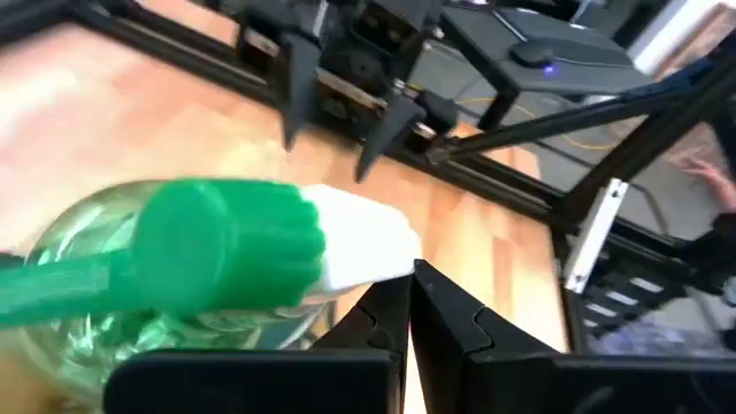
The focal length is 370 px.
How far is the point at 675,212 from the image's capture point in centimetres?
236.1

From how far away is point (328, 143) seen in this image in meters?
0.504

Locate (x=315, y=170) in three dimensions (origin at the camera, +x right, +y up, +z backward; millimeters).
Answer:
(-69, 49, -463)

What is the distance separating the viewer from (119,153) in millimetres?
385

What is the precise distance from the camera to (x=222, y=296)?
0.214ft

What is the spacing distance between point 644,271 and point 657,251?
0.043m

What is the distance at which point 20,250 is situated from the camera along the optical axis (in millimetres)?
299

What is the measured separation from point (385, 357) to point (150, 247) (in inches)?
2.22

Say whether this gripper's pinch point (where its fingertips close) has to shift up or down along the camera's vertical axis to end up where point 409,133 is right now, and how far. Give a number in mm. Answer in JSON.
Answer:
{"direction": "up", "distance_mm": 85}

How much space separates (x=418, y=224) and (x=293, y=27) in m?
0.269

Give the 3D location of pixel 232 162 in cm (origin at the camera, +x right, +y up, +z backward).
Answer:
(-16.0, 5.5, -42.8)

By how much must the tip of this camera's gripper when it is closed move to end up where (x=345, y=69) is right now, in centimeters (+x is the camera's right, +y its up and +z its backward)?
(-3.1, 13.2, -18.9)

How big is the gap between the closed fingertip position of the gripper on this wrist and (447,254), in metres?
0.348

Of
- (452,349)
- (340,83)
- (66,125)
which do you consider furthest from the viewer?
(66,125)

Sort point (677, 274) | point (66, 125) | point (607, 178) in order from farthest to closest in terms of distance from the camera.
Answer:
point (677, 274)
point (607, 178)
point (66, 125)

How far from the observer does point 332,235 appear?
0.255ft

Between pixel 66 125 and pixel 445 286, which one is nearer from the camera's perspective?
pixel 445 286

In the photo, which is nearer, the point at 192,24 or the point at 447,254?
the point at 447,254

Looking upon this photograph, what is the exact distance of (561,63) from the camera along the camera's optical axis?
31.71 inches

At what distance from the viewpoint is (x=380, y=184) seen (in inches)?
19.03

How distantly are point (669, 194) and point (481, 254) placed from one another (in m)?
2.775

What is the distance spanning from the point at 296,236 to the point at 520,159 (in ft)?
2.071

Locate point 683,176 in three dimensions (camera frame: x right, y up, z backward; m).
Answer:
(2.326, 0.253, -2.740)

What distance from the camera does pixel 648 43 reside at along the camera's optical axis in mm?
2580

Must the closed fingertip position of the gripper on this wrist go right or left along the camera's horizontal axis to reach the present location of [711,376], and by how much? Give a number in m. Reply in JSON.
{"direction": "right", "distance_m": 0.021}

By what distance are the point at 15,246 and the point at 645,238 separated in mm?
767

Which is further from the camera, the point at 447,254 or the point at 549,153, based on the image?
the point at 549,153
